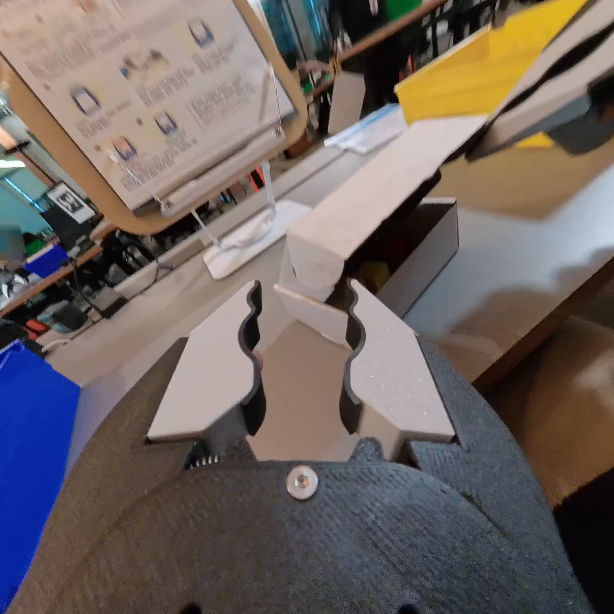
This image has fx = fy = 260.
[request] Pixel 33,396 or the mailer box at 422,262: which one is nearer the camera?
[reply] the mailer box at 422,262
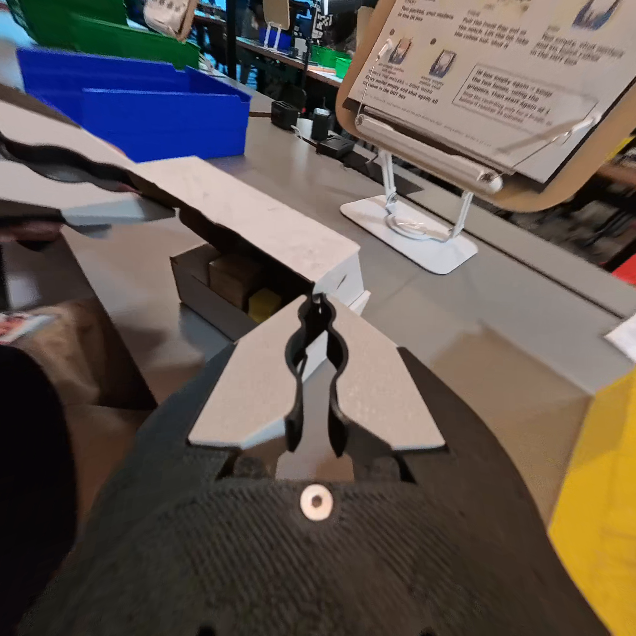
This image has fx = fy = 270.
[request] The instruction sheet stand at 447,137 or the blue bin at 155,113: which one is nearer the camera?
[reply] the instruction sheet stand
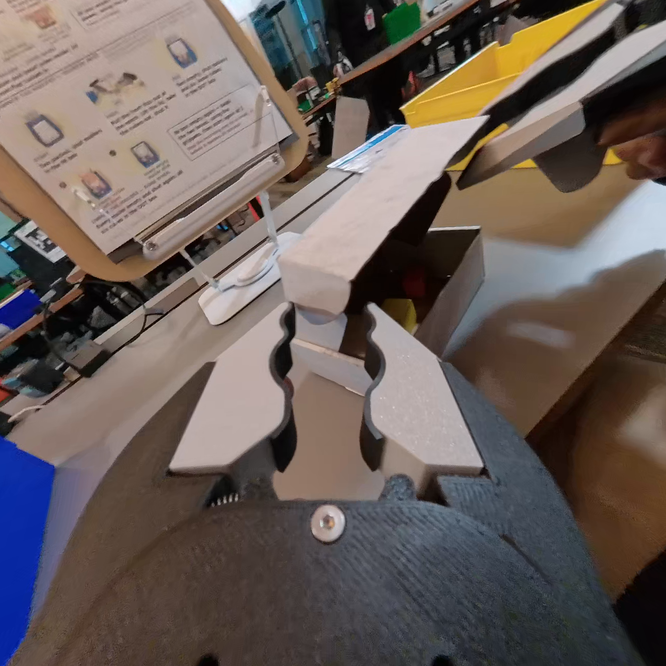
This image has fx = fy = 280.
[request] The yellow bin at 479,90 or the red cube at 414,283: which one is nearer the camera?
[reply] the red cube
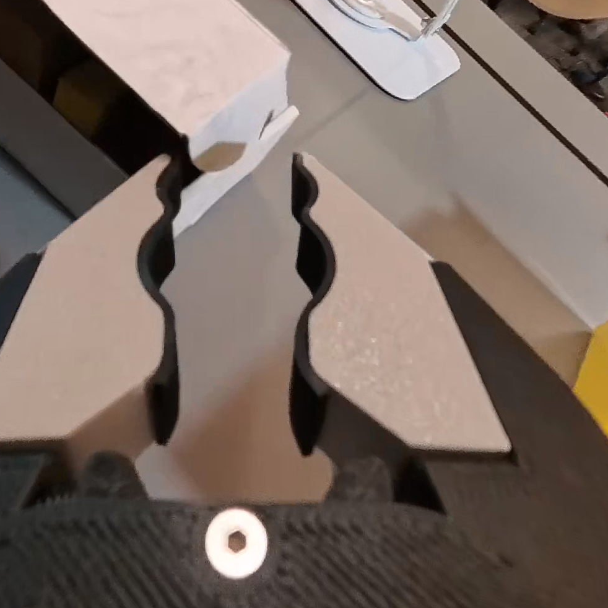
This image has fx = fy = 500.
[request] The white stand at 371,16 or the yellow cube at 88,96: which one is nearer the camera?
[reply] the yellow cube
